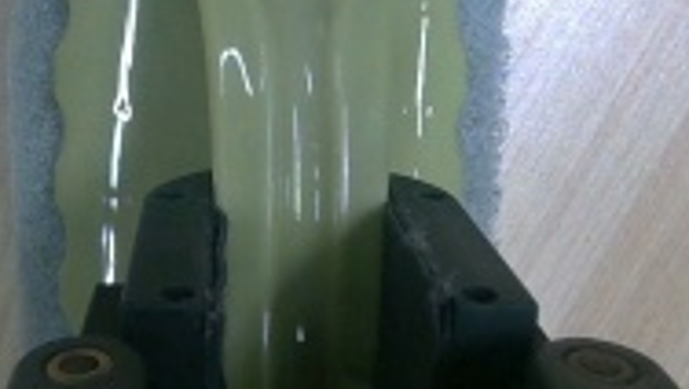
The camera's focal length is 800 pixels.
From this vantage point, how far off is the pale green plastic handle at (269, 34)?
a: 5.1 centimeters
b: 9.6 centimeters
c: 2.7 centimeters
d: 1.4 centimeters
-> b
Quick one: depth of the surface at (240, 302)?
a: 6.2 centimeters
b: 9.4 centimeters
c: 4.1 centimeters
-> b
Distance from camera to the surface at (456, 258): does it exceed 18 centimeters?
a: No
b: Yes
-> a
